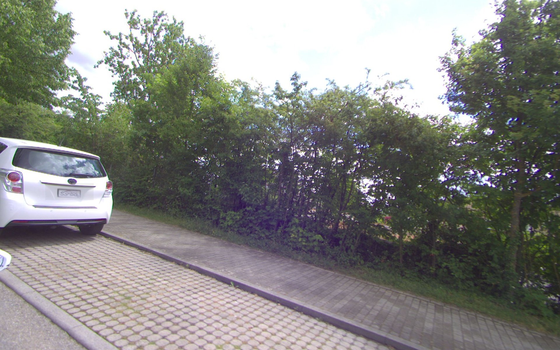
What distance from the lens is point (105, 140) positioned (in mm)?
12167

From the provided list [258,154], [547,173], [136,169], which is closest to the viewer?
[547,173]

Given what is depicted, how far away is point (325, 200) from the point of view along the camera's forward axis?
22.4 feet

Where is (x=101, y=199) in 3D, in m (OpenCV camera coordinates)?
(-3.39, 0.30, 5.42)

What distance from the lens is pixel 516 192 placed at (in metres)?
5.68

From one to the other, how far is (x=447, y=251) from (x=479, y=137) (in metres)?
2.42

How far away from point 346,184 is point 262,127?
317 centimetres

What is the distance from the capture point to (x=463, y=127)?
21.4ft

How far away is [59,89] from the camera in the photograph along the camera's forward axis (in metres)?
9.94

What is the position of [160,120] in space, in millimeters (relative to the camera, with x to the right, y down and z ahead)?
(-4611, -2277, 10956)

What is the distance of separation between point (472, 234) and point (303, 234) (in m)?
3.51

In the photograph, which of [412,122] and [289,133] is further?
[289,133]

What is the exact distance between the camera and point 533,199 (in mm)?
5225

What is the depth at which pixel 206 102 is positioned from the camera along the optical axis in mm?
8519

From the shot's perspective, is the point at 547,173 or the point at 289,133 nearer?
the point at 547,173

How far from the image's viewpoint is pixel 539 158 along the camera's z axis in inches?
205

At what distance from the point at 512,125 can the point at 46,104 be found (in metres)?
12.9

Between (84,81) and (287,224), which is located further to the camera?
(84,81)

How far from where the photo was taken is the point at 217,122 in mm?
8511

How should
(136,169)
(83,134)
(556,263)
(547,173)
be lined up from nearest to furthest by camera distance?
(556,263), (547,173), (136,169), (83,134)

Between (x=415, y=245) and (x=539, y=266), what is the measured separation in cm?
217

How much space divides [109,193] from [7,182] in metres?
1.51

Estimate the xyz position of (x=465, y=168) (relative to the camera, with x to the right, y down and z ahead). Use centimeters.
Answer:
(370, -28, 579)
